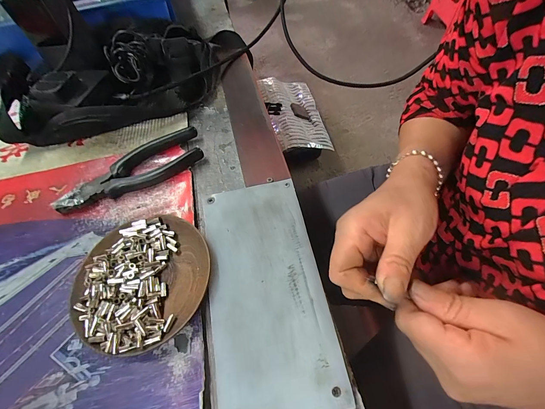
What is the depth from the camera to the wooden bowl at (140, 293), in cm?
24.3
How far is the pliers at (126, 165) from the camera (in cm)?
31.3
